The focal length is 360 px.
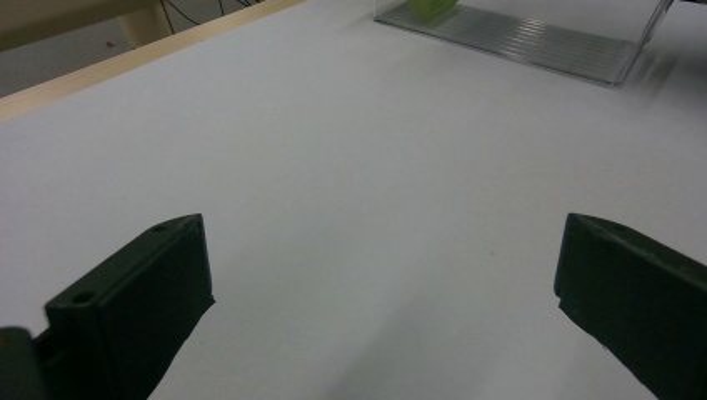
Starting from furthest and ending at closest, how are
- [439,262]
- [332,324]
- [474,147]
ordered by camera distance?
[474,147] → [439,262] → [332,324]

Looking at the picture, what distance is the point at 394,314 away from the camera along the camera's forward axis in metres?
0.173

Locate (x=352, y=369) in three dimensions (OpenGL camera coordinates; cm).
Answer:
(0.0, -7.3, -15.6)

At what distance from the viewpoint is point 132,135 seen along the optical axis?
27.3cm

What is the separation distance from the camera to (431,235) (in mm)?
204

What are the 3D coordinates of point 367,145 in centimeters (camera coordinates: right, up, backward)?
(1.0, 3.9, -25.9)

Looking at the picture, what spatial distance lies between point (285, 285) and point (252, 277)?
0.74 inches

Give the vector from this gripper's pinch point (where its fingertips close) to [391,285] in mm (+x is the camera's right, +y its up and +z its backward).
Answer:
(9, -36, -69)

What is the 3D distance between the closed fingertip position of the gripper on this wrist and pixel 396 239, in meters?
0.091

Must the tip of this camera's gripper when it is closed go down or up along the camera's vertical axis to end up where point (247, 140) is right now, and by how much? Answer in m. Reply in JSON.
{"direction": "up", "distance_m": 0.051}

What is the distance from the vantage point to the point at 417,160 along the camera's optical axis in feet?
0.812

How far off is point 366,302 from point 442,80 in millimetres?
223

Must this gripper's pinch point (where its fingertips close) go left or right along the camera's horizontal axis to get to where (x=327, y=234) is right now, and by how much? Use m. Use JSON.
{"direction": "left", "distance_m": 0.024}

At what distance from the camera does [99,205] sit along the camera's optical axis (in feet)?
0.735

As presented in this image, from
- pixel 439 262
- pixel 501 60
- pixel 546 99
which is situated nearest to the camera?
pixel 439 262

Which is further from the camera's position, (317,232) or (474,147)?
(474,147)

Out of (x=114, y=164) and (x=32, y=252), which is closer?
(x=32, y=252)

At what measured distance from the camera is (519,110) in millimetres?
285

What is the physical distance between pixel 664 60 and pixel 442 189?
0.283 metres

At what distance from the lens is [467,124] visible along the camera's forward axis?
27.5 cm

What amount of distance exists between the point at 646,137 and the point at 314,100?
251 mm

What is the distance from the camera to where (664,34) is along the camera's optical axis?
37.6 cm

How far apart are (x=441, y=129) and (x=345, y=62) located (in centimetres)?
12.9

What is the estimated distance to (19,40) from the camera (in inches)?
48.51

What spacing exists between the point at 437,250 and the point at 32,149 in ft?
0.972

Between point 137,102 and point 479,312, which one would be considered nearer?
point 479,312

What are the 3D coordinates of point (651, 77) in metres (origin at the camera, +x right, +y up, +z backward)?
(0.261, 0.108, -0.315)
